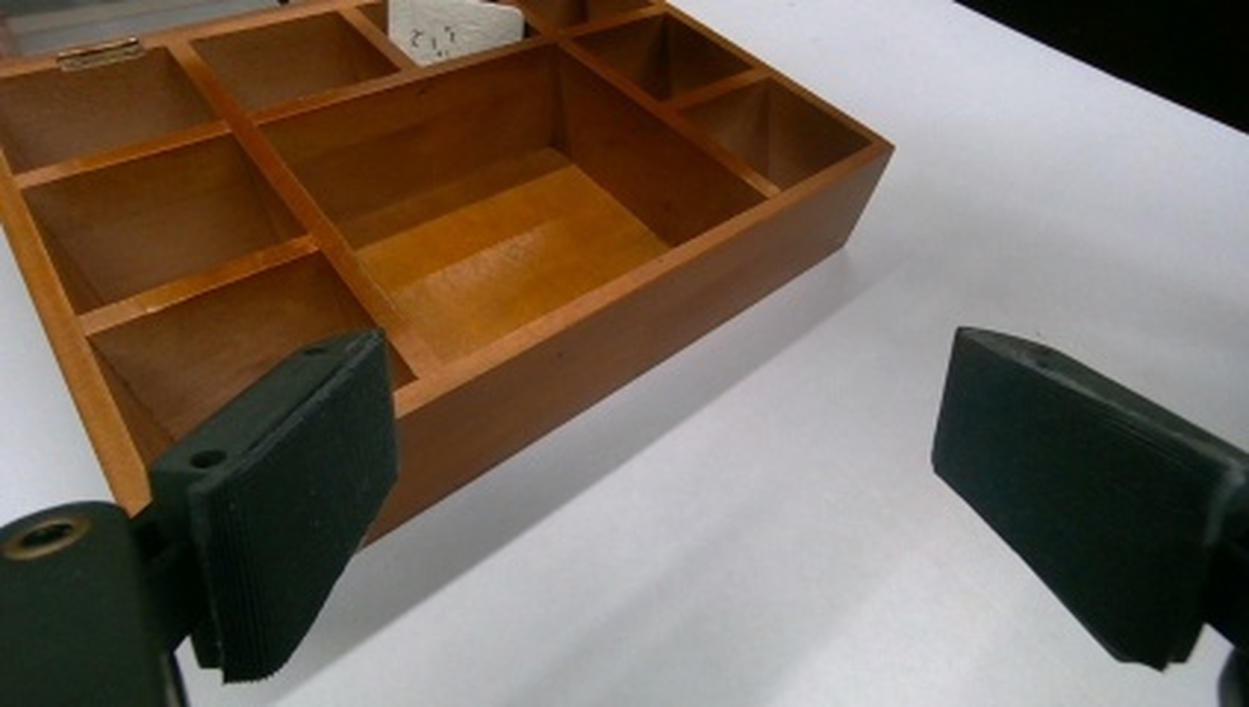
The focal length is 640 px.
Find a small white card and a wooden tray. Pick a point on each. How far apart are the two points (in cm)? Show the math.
Small white card: pixel (443, 36), depth ~ 27.0 cm
Wooden tray: pixel (534, 201), depth ~ 27.0 cm
Gap in the image plane ~ 8.0 cm
Depth gap = 27.0 - 27.0 = 0.0 cm
Straight-line distance = sqrt(gap in the image plane**2 + depth gap**2) = sqrt(8.0**2 + 0.0**2) = 8.0 cm
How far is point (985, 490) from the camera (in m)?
0.09
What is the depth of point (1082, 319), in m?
0.27
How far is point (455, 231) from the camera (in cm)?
25.4
